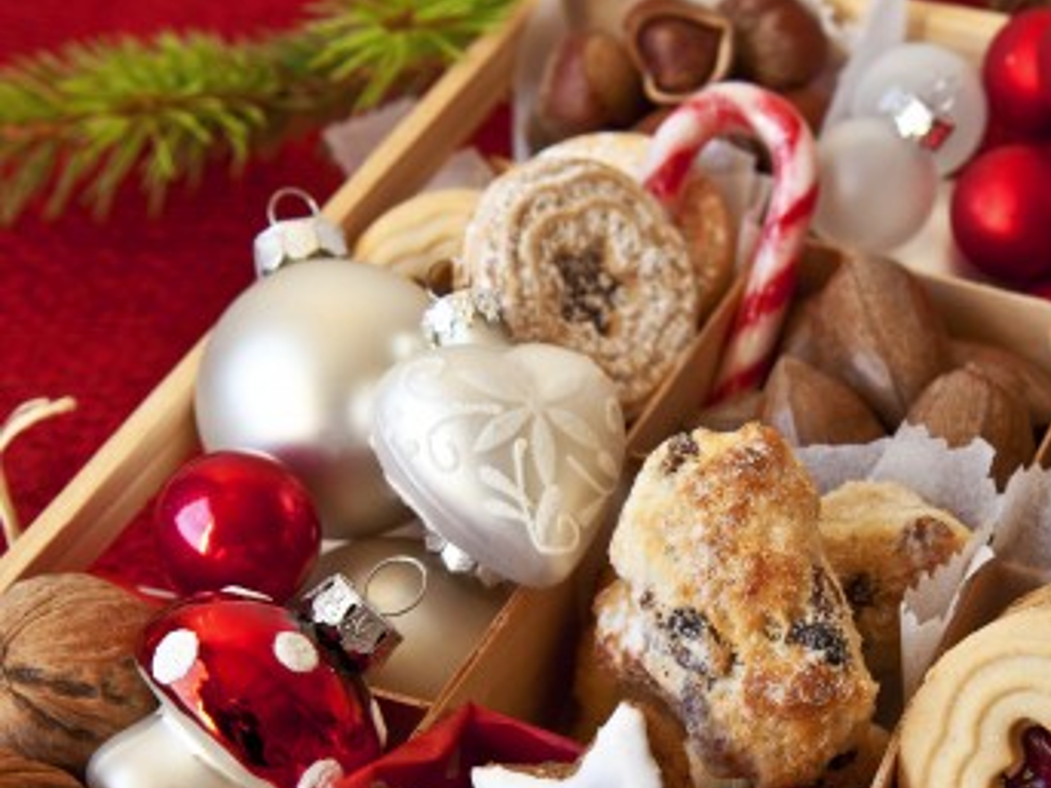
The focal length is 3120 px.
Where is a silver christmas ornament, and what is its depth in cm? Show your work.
Position in the image: (311, 369)
Edges: (304, 197), (329, 535)
Size in the image = √((329 - 304)² + (535 - 197)²) = 339 px
Physical size ≈ 6.6 cm
Distance from the camera = focal length · physical size / size in the image = 3120 · 6.6 / 339 = 60.7 cm
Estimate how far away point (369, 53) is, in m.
0.763
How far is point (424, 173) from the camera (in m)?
0.731
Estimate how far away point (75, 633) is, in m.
0.561
